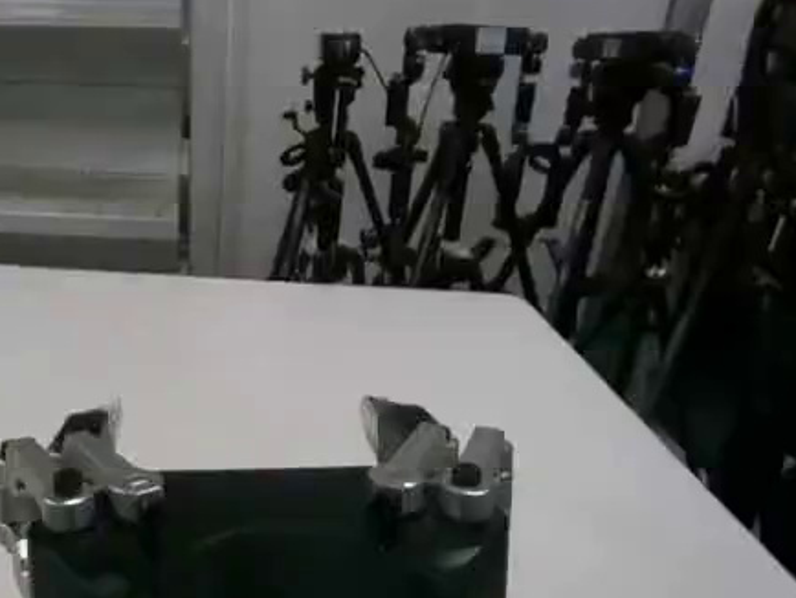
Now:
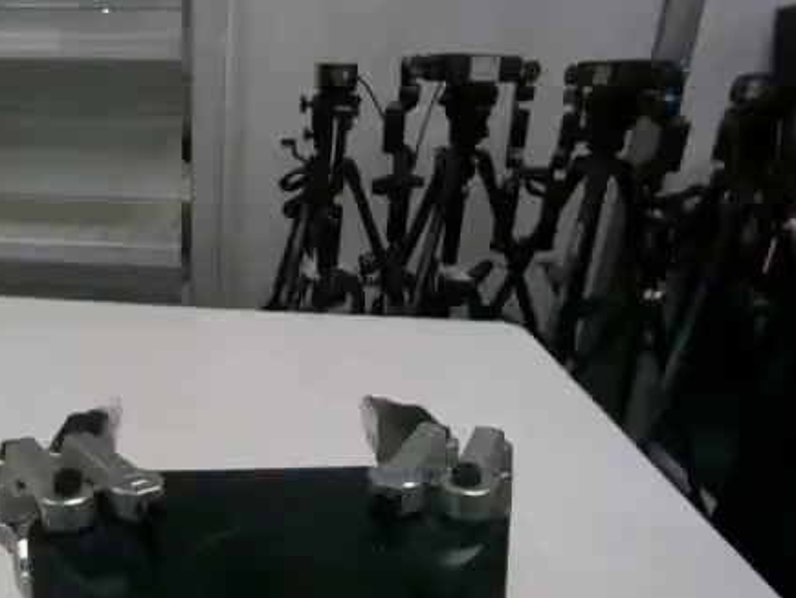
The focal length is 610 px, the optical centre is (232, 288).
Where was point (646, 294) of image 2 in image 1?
[650, 272]
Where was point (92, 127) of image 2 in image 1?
[91, 99]
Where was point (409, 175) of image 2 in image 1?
[412, 149]
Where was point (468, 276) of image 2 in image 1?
[470, 253]
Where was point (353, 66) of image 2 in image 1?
[355, 37]
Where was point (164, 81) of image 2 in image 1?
[163, 53]
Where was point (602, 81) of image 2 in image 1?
[611, 54]
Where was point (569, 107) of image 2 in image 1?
[576, 81]
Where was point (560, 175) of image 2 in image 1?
[566, 150]
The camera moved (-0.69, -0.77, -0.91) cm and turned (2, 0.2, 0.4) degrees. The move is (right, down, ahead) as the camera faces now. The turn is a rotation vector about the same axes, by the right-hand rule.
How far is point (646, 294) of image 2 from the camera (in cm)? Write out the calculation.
Same point in image 1: (650, 272)
Lens distortion: small
Without the rotation = (650, 272) rotated by (-2, -0.2, -0.4) degrees = (647, 290)
Shift in y = 290 − 294 = -4 px, too small to triangulate
Estimated depth ≈ 104.4 cm
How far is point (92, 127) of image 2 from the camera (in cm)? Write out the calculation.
Same point in image 1: (91, 99)
Lens distortion: small
Without the rotation = (91, 99) rotated by (-2, -0.2, -0.4) degrees = (89, 123)
Shift in y = 123 − 127 = -4 px, too small to triangulate
Estimated depth ≈ 143.9 cm
